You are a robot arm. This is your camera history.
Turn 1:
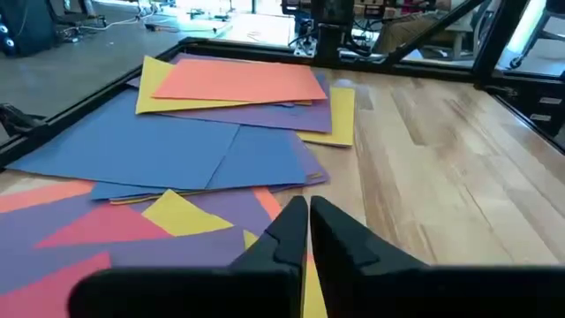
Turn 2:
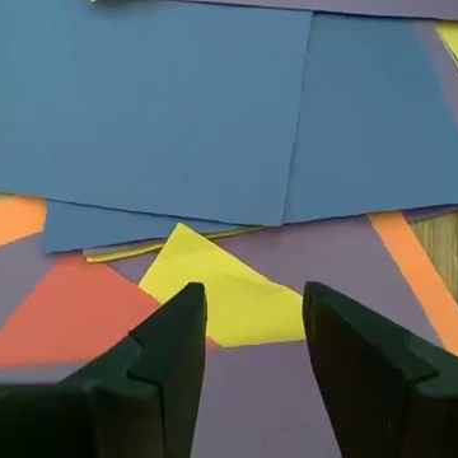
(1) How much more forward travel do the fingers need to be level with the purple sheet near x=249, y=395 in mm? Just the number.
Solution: 50
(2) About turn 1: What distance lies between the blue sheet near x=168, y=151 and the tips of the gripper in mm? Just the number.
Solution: 290
